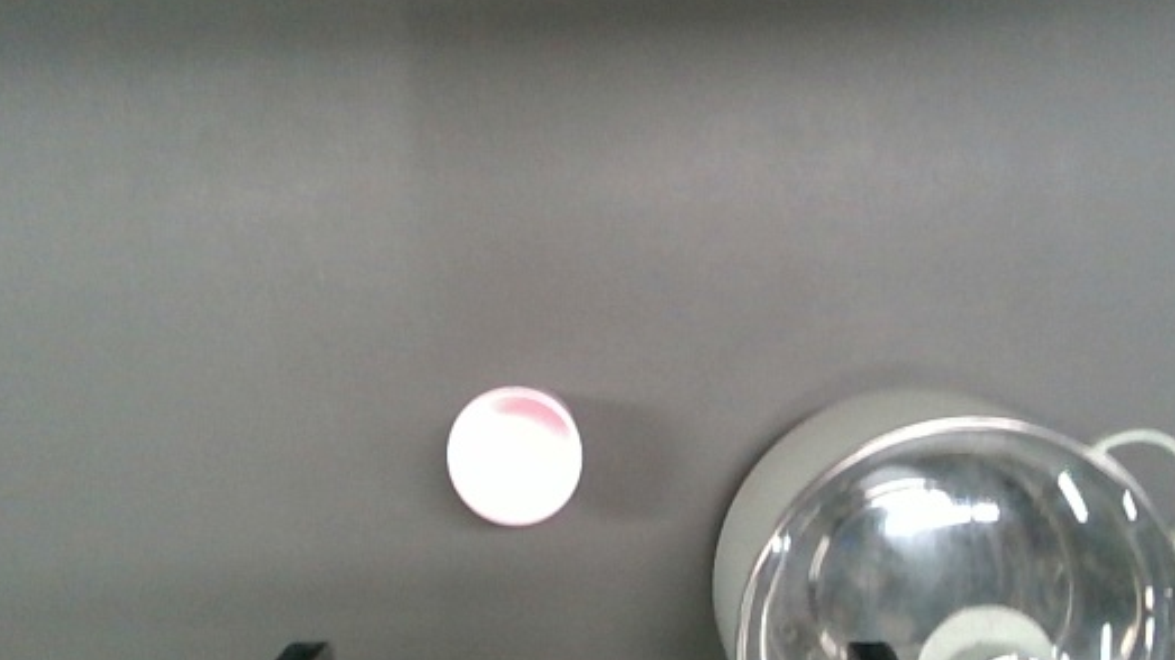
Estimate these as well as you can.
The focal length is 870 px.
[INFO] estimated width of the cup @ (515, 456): 8.3 centimetres
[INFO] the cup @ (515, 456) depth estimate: 52.6 centimetres
